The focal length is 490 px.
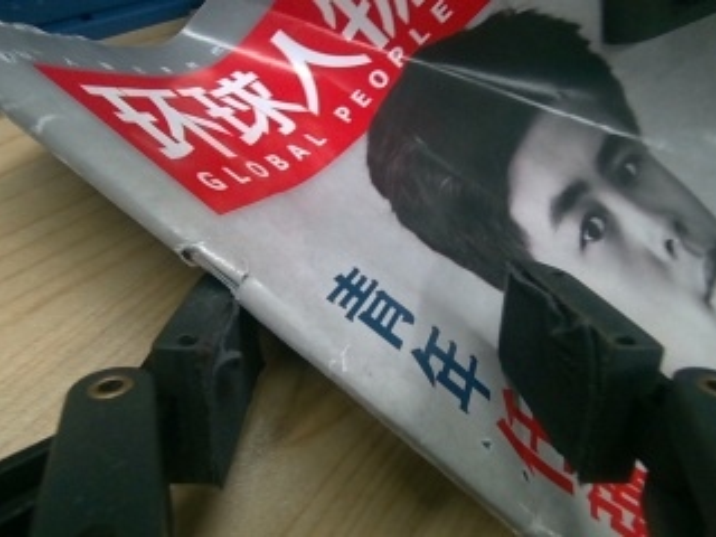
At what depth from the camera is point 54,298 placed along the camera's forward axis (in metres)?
0.106

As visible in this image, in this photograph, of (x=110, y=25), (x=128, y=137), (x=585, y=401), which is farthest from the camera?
(x=110, y=25)

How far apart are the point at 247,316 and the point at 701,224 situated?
16.3 cm

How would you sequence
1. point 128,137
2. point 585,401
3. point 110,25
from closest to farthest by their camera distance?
point 585,401 → point 128,137 → point 110,25

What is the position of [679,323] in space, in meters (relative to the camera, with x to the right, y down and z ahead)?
(0.091, 0.016, 0.142)

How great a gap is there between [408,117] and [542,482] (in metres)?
0.115

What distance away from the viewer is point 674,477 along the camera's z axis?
0.212 ft

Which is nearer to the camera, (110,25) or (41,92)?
(41,92)

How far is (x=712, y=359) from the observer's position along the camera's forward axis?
138 mm

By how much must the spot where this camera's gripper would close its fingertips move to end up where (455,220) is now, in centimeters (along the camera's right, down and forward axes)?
(2.4, -2.1, 2.5)

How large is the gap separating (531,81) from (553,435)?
0.446 ft

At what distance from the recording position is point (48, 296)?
4.16 inches

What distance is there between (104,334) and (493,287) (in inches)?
3.71

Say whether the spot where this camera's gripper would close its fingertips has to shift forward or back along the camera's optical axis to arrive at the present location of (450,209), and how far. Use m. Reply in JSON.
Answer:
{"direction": "forward", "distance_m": 0.028}

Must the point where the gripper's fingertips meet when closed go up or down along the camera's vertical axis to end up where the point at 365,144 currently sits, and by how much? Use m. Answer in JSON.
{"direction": "up", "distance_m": 0.045}

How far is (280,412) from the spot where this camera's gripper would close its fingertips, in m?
0.033

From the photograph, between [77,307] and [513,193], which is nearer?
[77,307]

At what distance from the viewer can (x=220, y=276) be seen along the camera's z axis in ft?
0.267

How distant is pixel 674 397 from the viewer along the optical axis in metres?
0.064

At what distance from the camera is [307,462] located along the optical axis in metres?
0.105

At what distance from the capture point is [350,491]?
0.344 feet

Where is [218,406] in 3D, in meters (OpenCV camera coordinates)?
(-0.020, 0.020, 0.068)

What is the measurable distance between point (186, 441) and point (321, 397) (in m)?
0.046

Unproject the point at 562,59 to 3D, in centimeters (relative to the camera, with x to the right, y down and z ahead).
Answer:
(7.1, -7.3, 17.2)

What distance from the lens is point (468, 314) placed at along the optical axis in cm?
11.0

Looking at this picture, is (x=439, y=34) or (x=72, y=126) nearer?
(x=72, y=126)

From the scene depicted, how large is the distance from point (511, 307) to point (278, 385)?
5.3cm
